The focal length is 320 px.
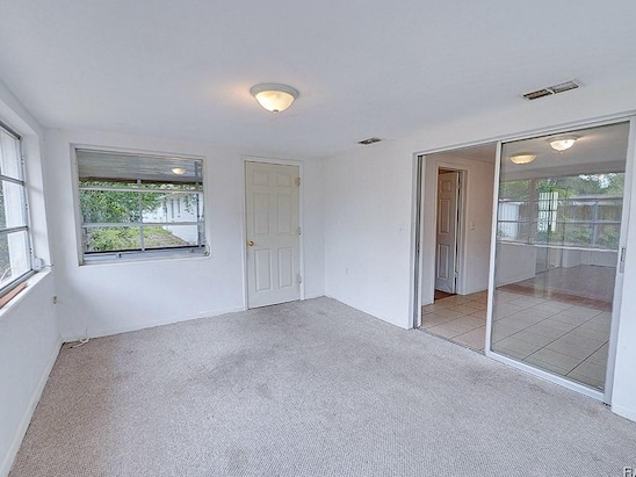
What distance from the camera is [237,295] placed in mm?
4522

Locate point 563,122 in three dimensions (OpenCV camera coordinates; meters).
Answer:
(1.85, -0.87, 2.32)

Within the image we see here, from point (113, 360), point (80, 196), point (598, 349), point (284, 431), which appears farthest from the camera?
point (80, 196)

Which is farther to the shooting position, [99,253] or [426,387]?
[99,253]

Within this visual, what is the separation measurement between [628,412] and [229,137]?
14.0 ft

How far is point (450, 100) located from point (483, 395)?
228 centimetres

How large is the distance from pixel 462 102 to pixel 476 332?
2.49m

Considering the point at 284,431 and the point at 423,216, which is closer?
the point at 284,431

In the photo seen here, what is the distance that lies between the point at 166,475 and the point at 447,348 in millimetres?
2585

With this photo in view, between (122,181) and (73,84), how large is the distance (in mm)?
1752

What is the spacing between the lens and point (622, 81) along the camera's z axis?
2.01m

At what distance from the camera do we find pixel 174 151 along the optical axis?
13.1ft

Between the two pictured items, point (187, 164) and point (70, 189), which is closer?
point (70, 189)

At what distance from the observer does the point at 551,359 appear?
106 inches

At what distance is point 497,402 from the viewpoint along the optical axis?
2292mm

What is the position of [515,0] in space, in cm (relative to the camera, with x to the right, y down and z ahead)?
(83, -99, 130)

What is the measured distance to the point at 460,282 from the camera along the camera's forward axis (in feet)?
17.0

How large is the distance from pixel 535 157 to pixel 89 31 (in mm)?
3149

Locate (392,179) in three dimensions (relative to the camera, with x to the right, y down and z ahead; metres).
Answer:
(0.91, -0.71, 3.86)

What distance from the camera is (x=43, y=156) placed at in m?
3.40

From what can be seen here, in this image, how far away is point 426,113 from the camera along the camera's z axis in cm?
279

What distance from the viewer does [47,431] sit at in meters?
2.16

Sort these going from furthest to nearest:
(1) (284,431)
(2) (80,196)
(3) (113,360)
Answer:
(2) (80,196)
(3) (113,360)
(1) (284,431)
